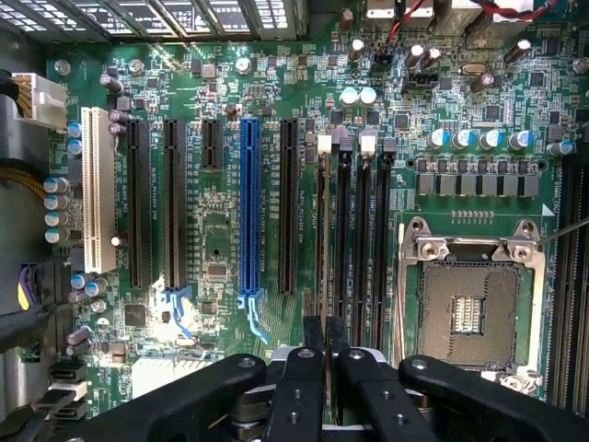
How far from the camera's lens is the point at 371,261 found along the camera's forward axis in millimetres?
190

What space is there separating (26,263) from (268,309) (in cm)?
12.3

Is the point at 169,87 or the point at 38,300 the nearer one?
the point at 38,300

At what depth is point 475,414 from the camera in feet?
0.29

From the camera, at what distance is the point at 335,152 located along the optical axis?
186 mm

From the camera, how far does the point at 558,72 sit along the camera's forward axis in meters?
0.18

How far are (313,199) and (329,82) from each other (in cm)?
6.1

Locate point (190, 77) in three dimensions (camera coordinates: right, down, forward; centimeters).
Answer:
(-5.4, -7.8, 19.1)

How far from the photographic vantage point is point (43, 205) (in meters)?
0.20

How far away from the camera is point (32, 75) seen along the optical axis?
171 millimetres

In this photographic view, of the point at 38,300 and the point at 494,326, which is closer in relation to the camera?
the point at 38,300

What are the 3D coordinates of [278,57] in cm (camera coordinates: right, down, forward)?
(-0.8, -8.7, 18.7)

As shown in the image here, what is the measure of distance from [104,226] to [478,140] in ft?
0.65

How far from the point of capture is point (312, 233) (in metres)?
0.19

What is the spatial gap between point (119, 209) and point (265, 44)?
11.8cm

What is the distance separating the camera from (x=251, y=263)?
18.8cm

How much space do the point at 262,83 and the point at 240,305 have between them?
115mm

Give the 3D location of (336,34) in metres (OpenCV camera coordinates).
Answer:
(0.022, -0.098, 0.185)

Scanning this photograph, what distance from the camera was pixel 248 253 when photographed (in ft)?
0.62

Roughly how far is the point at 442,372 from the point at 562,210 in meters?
0.14
